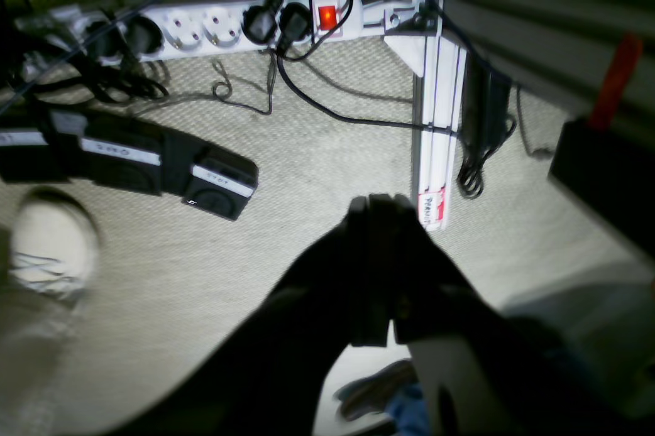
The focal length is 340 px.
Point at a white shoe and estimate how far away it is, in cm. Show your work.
Location: (52, 245)
Endpoints: (39, 293), (69, 201)
Span in pixels = √((69 - 39)² + (293 - 201)²) = 97 px
True span ≈ 15.7 cm
Depth = focal length × true span / span in pixels = 340 × 15.7 / 97 = 55.0 cm
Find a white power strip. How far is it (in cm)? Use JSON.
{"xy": [218, 25], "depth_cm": 37.6}
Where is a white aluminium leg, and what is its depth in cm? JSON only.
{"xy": [438, 120], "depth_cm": 58.2}
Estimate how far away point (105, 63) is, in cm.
37.8
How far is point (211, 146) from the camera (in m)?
0.547
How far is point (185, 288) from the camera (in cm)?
74.0
